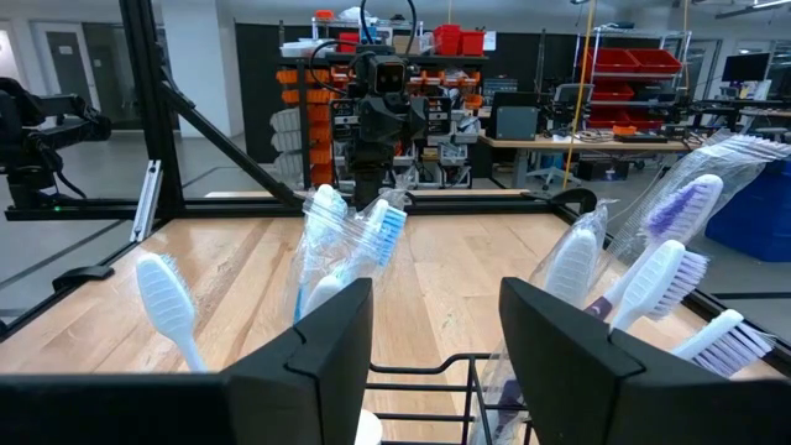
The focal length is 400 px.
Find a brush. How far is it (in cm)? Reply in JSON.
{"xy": [671, 272], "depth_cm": 14.2}
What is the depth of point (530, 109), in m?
2.330
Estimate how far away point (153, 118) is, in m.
0.660
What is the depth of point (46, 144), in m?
0.671
